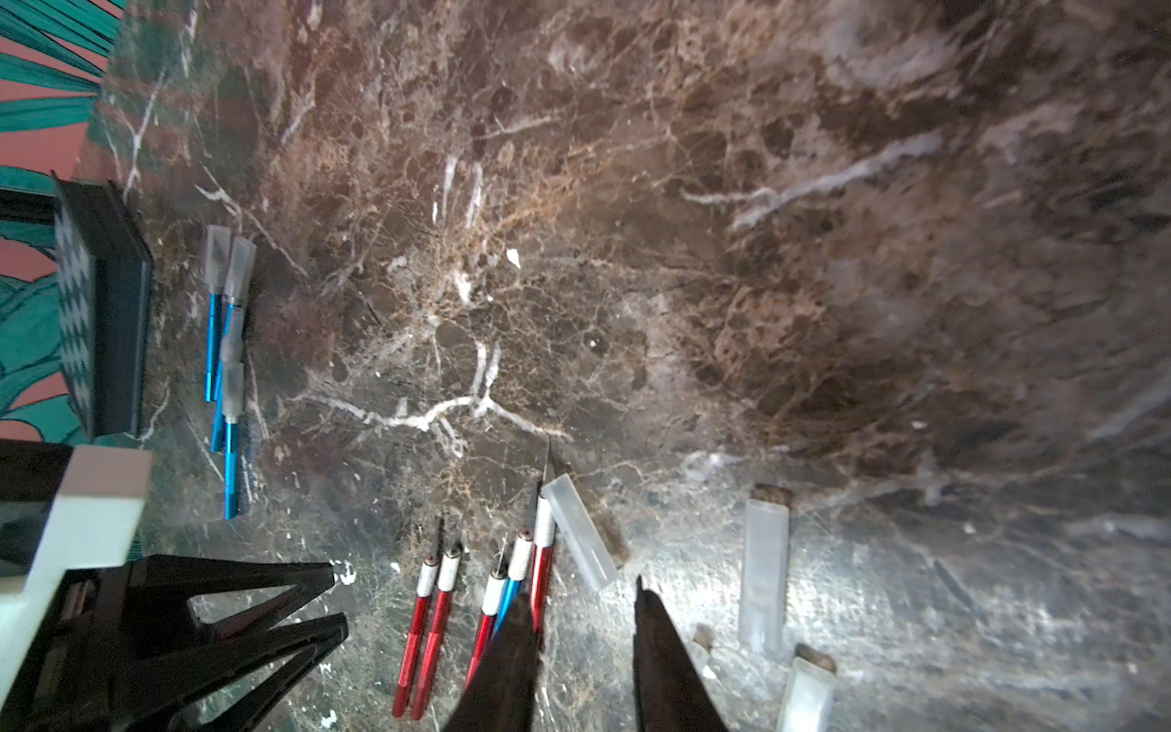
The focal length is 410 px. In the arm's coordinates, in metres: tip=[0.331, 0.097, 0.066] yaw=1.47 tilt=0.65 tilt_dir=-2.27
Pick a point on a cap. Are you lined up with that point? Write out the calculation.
Cap: pixel (764, 569)
Going straight down, the gripper lands at: (668, 515)
Error right in the picture ~ 0.033 m
Error up in the picture ~ -0.005 m
Picture right, in the arm's axes = (cos(yaw), sin(yaw)) = (cos(1.47), sin(1.47)) = (0.101, 0.995)
Picture up, in the arm's axes = (-sin(yaw), cos(yaw)) = (-0.995, 0.101)
Move = error right * picture right + error up * picture up = 0.033 * (0.101, 0.995) + (-0.005) * (-0.995, 0.101) = (0.008, 0.032) m
New position = tip + move = (0.331, 0.097) + (0.008, 0.032) = (0.339, 0.129) m
Distance to move = sqrt(0.008**2 + 0.032**2) = 0.033 m
Lined up (within 0.02 m)? 0.033 >= 0.02, so no
